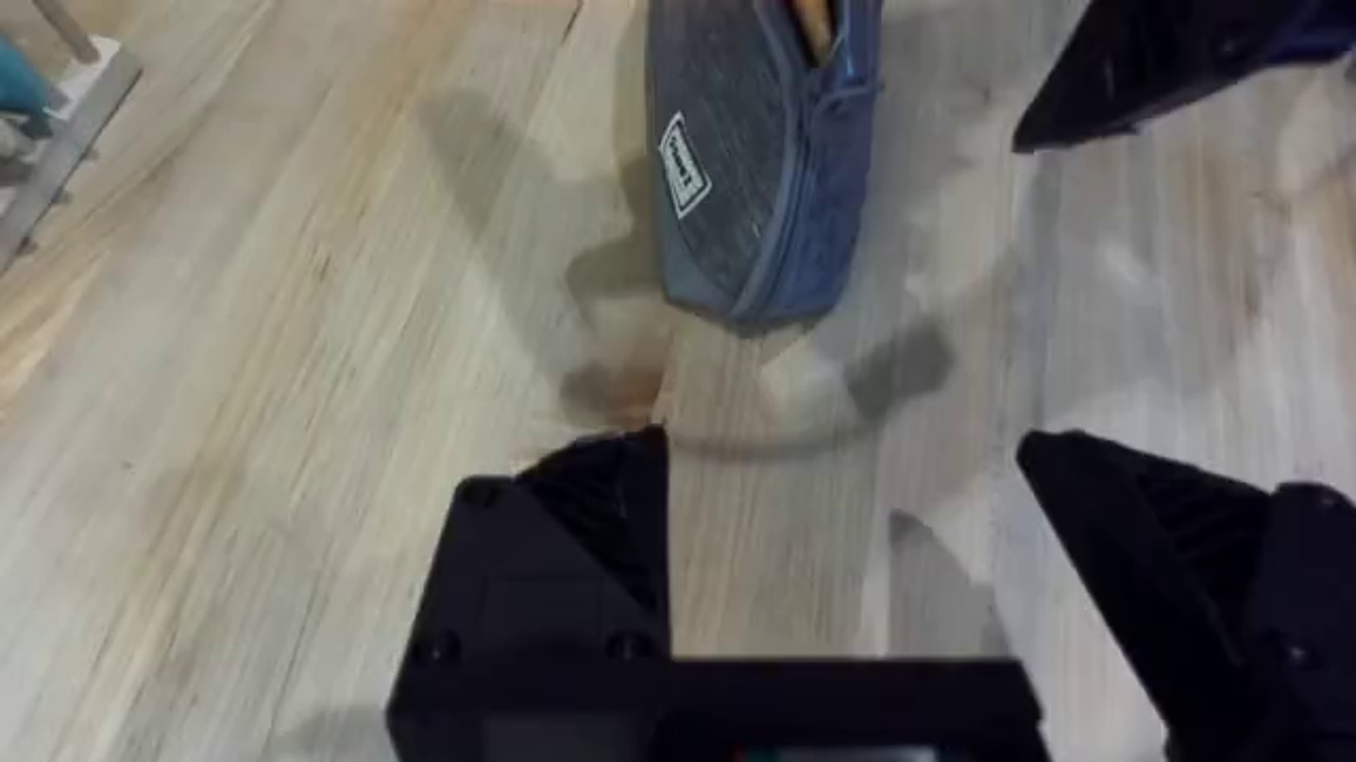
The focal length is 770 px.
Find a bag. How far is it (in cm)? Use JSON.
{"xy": [759, 115], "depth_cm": 26.3}
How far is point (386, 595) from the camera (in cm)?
26.8
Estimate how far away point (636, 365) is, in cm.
31.2
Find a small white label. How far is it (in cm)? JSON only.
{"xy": [689, 183], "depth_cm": 29.6}
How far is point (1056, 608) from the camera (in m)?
0.287
